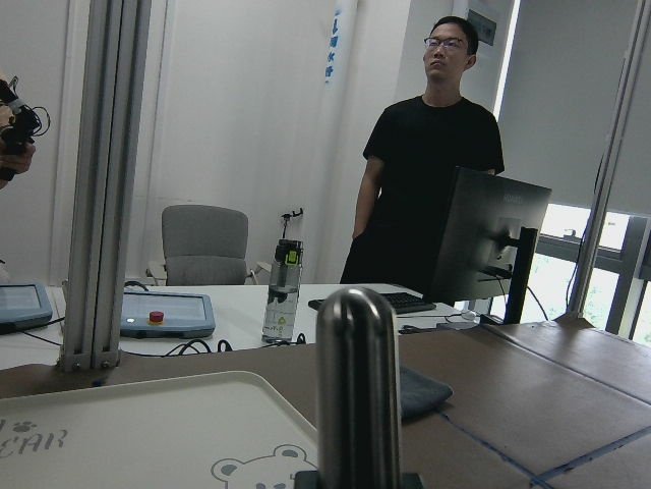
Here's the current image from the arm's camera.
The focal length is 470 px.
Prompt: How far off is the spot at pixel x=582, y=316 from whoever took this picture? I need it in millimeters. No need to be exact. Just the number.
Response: 1281

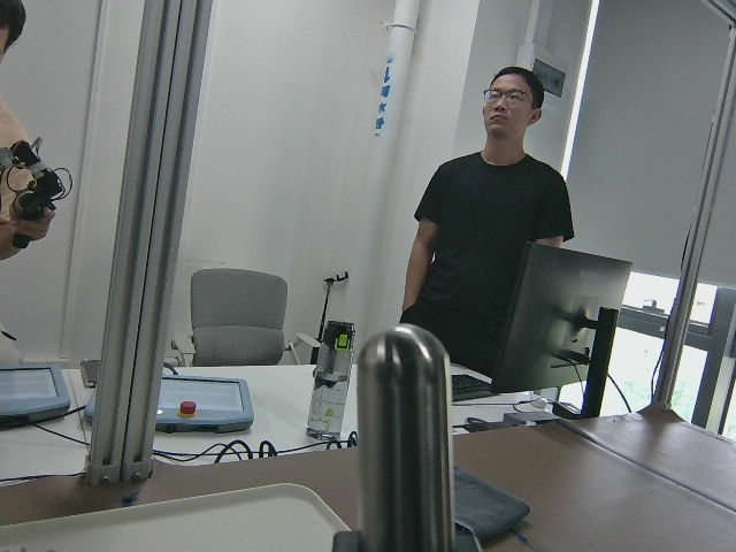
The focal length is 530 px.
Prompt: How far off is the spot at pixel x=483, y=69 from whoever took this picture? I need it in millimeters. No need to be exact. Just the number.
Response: 2454

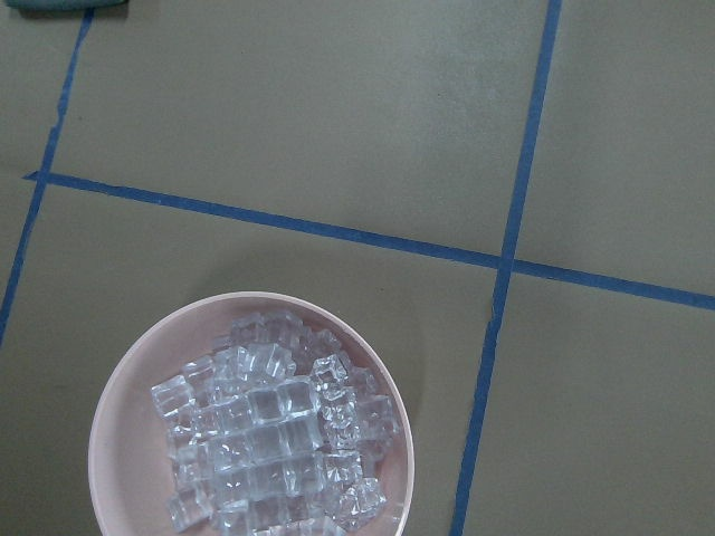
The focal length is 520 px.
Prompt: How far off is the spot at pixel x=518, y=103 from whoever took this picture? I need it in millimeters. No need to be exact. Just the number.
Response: 413

